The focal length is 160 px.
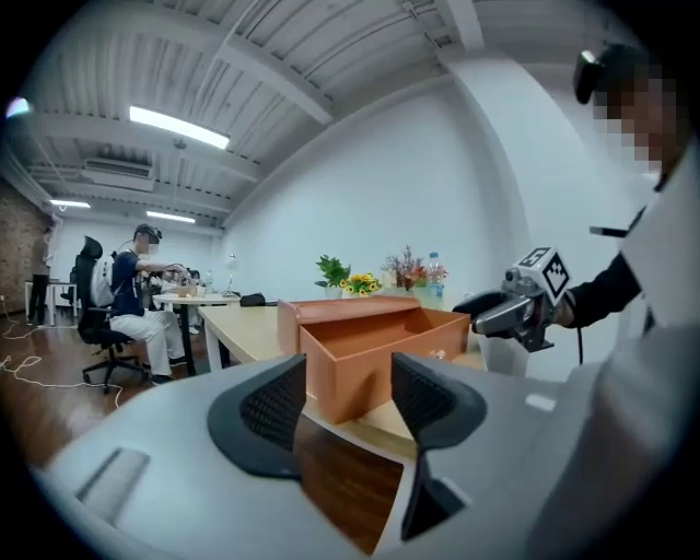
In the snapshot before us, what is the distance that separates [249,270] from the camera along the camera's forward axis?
2.709 meters

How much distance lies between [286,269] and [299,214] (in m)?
0.701

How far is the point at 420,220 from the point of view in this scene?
42.00 inches

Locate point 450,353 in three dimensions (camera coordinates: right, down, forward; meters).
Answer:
(0.144, 0.110, 0.202)

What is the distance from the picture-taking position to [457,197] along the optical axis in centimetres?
90.9

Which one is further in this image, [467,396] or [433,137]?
[433,137]

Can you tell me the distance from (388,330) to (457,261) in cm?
87.4

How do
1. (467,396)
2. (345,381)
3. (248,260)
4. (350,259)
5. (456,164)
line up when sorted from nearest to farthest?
(467,396)
(345,381)
(456,164)
(350,259)
(248,260)

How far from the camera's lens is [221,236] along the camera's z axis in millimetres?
4124

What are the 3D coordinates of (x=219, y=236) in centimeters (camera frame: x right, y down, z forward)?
(-392.2, -122.2, 413.7)

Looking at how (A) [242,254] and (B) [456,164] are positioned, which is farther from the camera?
(A) [242,254]

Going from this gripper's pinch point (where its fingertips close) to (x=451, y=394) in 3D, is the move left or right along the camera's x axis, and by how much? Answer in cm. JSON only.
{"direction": "right", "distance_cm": 3.2}

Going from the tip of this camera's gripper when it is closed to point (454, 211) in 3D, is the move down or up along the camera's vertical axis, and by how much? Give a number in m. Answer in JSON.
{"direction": "up", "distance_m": 0.482}

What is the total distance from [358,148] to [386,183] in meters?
0.580

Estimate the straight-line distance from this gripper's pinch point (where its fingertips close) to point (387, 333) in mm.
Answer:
218

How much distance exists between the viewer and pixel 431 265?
0.564 meters

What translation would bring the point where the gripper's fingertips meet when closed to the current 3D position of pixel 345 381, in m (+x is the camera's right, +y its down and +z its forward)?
(-0.011, 0.025, 0.002)

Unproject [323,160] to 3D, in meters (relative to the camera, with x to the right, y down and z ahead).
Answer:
(-0.308, -1.367, 1.674)

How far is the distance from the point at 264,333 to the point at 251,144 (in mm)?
3067

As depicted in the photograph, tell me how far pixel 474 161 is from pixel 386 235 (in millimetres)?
834

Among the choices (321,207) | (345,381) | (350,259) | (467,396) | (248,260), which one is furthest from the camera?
(248,260)

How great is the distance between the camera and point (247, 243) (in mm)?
2834

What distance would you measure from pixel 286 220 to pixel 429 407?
2.327 m

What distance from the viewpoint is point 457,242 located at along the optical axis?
0.921 metres

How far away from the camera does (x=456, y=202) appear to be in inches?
36.05

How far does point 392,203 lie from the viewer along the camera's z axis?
1194mm

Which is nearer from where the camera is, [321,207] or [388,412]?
[388,412]
